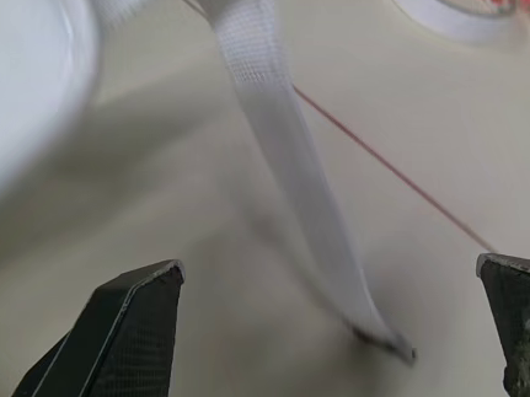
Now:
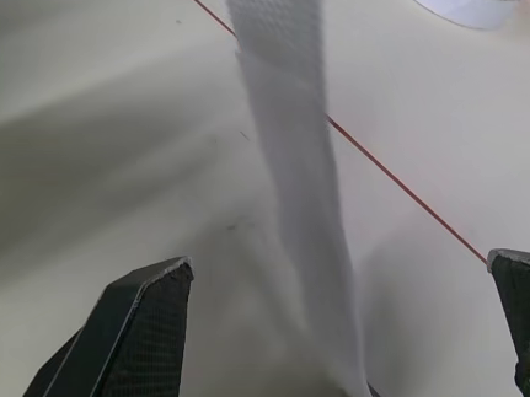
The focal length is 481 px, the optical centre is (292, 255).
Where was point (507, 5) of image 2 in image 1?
[499, 23]
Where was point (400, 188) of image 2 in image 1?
[404, 184]
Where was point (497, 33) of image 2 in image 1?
[491, 47]
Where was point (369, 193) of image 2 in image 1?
[377, 189]
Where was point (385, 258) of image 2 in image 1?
[392, 242]
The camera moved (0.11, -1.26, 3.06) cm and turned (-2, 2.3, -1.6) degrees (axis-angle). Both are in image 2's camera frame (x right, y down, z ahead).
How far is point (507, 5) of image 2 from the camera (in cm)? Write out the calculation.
Same point in image 1: (499, 23)
Lens distortion: too large to triangulate
Estimated depth ~ 26.7 cm
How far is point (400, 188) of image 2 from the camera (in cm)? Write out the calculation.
Same point in image 1: (404, 184)
Lens distortion: small
Corrected for the turn = (404, 184) rotated by (2, -2.3, 1.6) degrees = (387, 170)
Disparity in y = 170 - 188 = -18 px
Pixels from centre = 170 - 255 = -85 px
Depth = (focal length * move down - pixels from centre * move ahead) / disparity = (481 * (-1.26) - (-85) * 3.06) / (-18) = (-606.06 - (-260.1)) / (-18) = -345.96 / (-18) = 19.2 cm
